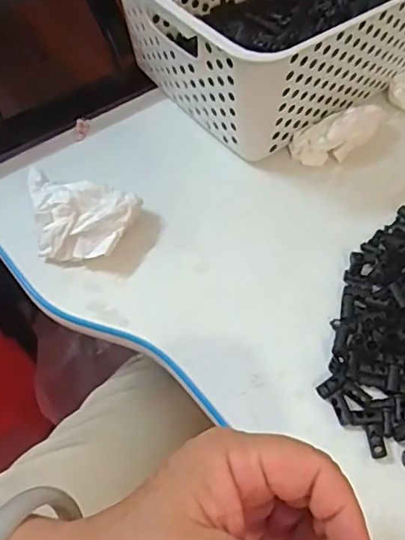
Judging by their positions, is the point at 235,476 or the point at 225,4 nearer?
the point at 235,476

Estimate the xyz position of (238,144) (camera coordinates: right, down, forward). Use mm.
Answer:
(29, -101, 443)

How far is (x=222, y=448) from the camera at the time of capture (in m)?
0.22

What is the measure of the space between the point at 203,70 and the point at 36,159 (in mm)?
157

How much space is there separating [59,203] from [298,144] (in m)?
0.20

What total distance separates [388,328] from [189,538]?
205 mm

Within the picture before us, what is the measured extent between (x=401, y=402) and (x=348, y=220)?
0.15 metres

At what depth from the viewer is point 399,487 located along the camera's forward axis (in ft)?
1.02

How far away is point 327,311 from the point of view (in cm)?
37.5

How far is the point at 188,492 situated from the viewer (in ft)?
0.69

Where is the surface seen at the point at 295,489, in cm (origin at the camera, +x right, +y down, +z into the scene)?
(3.6, 8.5, 21.7)

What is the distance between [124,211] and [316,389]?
178 millimetres

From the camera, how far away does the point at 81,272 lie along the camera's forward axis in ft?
1.31

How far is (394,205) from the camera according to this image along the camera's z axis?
42.7 centimetres

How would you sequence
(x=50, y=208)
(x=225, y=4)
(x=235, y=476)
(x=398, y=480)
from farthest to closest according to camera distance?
(x=225, y=4)
(x=50, y=208)
(x=398, y=480)
(x=235, y=476)

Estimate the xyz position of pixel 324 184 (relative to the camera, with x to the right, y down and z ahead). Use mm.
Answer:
(100, -70, 443)

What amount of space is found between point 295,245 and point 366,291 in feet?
0.21

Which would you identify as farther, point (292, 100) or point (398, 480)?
point (292, 100)

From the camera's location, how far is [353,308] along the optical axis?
1.216 ft

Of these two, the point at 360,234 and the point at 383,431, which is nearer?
the point at 383,431

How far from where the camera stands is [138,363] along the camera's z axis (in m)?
0.54

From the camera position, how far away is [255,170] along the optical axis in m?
0.45

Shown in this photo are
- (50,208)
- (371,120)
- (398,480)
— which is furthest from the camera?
(371,120)
